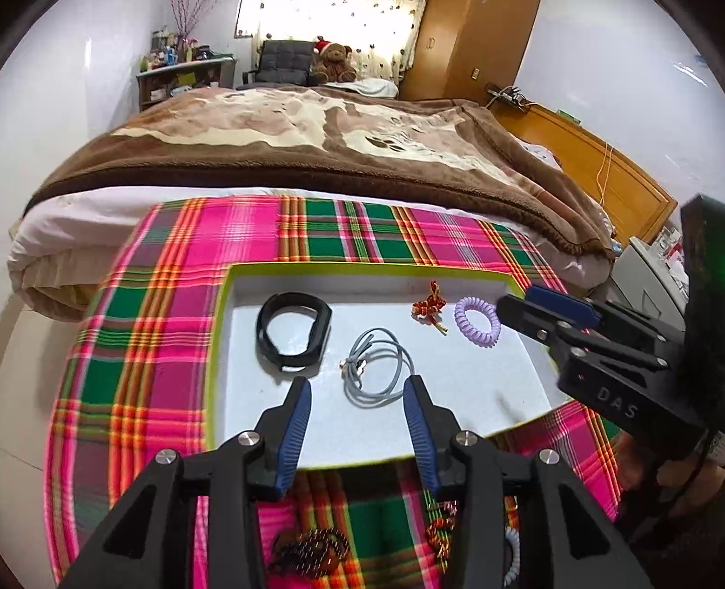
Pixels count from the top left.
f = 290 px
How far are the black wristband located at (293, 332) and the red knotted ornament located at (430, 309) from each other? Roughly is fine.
approximately 12 centimeters

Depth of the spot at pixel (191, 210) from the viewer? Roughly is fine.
approximately 29 centimeters

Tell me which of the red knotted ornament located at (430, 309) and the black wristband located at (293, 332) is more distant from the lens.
the red knotted ornament

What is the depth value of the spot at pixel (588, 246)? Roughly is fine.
approximately 63 centimeters

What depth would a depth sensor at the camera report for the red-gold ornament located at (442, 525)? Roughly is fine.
approximately 13 centimeters

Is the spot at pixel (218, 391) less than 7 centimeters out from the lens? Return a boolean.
false

